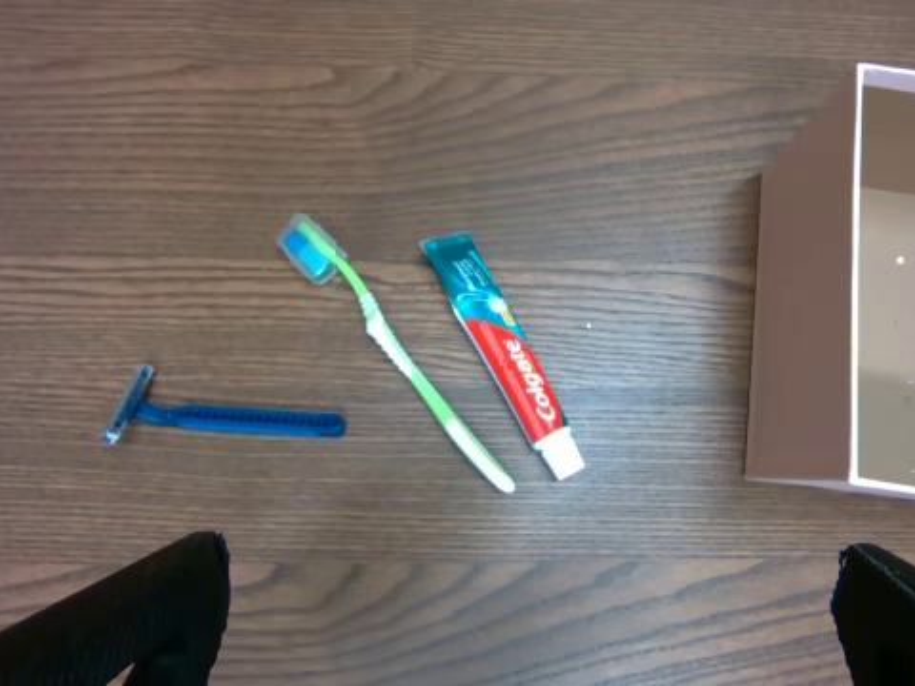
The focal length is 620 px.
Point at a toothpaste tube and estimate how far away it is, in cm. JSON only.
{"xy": [477, 298], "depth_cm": 32.7}
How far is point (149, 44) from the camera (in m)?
0.36
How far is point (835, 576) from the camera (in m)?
0.33
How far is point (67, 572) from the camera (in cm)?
30.1
